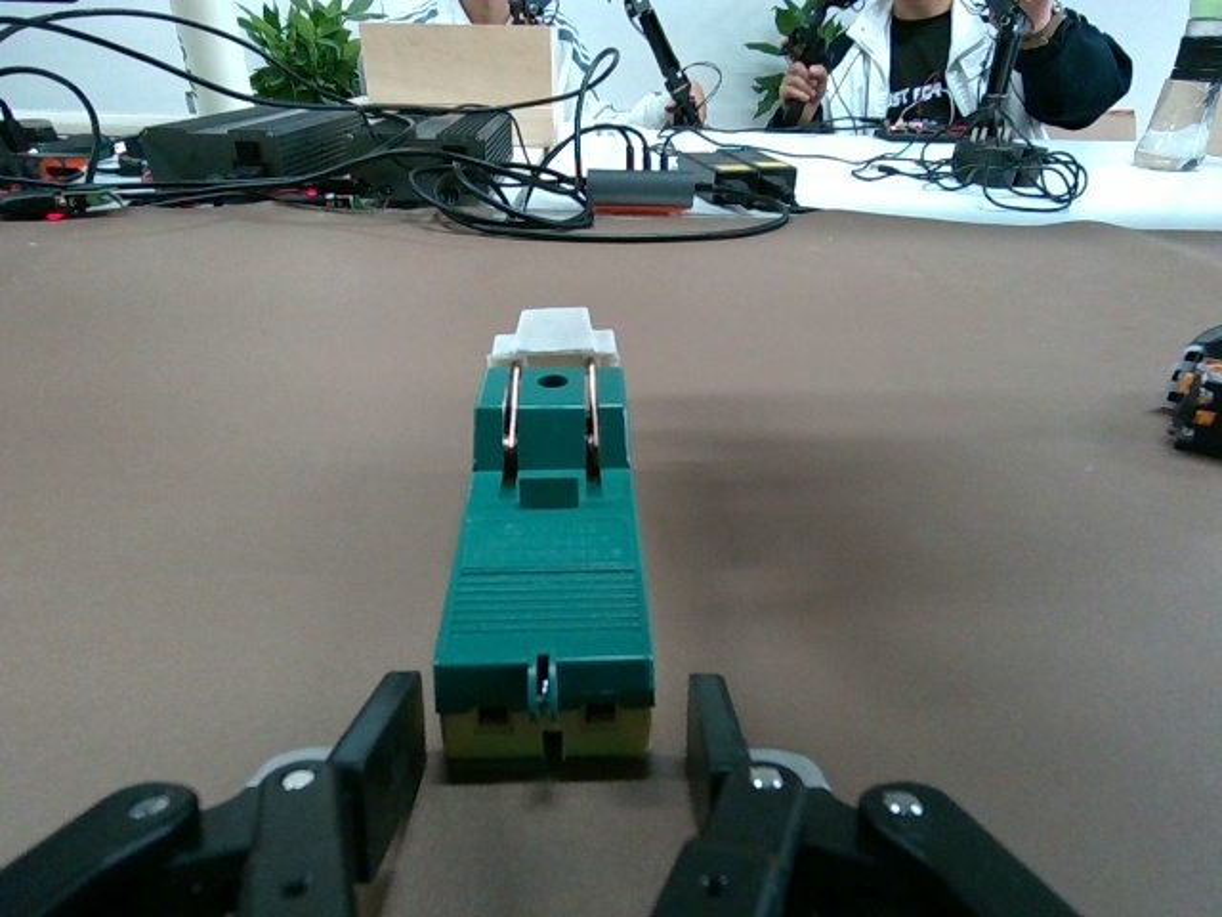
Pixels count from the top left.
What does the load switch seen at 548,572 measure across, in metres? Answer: Best guess: 0.043 metres.
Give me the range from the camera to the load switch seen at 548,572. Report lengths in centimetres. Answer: About 16.4 centimetres.
